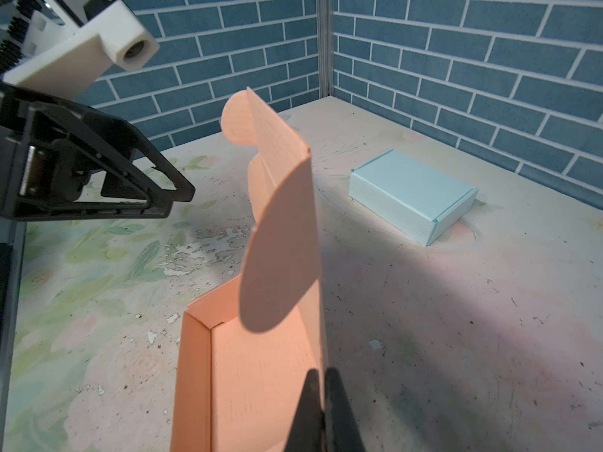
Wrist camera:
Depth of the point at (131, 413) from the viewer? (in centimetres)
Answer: 23.3 cm.
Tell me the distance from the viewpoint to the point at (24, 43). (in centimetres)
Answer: 17.9 cm.
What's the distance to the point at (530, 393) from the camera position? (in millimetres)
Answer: 207 mm.
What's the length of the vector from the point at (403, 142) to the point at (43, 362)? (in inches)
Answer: 24.5 in.
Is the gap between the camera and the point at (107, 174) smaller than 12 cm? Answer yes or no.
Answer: No.
